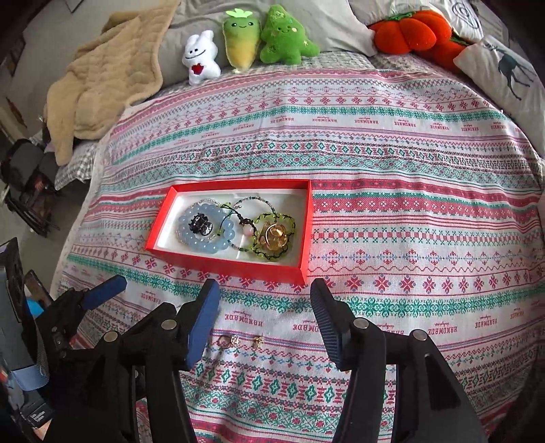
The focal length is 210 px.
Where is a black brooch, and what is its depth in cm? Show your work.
Pixel: (201, 224)
Edge pixels: (193, 233), (208, 218)
Size in pixels = sqrt((208 - 193)**2 + (233 - 218)**2) = 21 px
Actual size ~ 2.3 cm
Distance = focal length * actual size / size in pixels = 210 * 2.3 / 21 = 23.0 cm
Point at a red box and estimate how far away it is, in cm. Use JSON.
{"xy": [228, 268], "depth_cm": 20.6}
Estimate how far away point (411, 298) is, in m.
0.163
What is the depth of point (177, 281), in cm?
25.1
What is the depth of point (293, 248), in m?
0.194
